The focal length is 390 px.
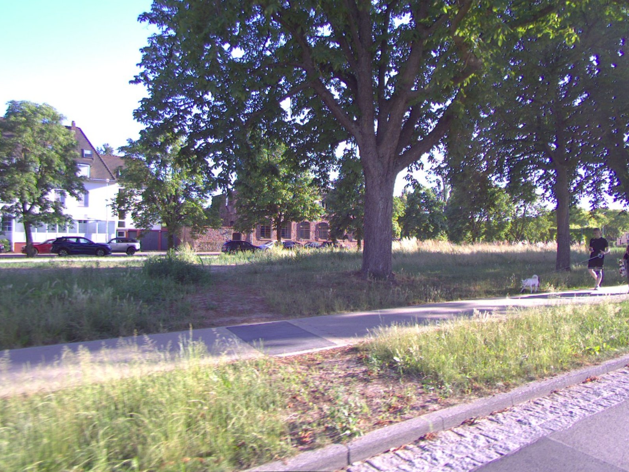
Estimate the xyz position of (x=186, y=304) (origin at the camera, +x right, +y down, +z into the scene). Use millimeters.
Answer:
(-2274, 1158, 6738)

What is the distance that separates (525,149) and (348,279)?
12.1 metres

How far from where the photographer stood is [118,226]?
150 feet

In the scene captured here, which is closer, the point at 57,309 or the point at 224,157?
the point at 57,309

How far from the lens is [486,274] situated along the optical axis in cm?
1239

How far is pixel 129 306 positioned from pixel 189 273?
3526 millimetres

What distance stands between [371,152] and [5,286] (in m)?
8.71

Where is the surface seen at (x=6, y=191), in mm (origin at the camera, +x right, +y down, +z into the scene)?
(-19550, -2721, 23683)

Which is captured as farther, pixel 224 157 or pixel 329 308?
pixel 224 157

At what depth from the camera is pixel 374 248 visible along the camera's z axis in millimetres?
10465

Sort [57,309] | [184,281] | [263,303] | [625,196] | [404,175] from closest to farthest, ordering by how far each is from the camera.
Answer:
[57,309] → [263,303] → [184,281] → [404,175] → [625,196]

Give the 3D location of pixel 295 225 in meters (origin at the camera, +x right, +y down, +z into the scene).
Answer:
(-2.69, -1.37, 53.34)

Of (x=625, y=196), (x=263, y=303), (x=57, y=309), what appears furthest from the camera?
(x=625, y=196)

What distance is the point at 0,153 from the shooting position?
2417 centimetres

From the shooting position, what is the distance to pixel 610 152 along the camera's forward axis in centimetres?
2171

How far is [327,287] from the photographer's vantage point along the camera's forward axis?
8.96 m

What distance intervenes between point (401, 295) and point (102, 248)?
30141 mm

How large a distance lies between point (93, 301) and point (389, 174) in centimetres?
759

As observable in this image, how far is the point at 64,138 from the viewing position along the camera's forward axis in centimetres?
2719

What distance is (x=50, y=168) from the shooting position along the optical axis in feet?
88.5

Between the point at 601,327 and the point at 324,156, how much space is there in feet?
33.0

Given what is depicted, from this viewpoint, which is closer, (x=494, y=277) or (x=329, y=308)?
(x=329, y=308)

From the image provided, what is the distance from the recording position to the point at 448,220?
54.7 metres
